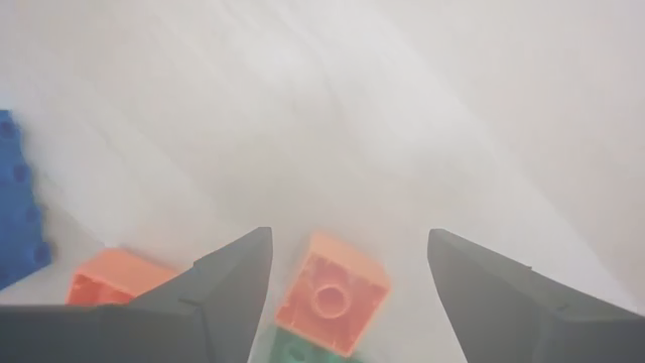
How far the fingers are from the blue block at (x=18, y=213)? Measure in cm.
about 12.6 centimeters
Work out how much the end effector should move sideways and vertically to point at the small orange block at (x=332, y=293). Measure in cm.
left 0.8 centimeters, then down 2.6 centimeters
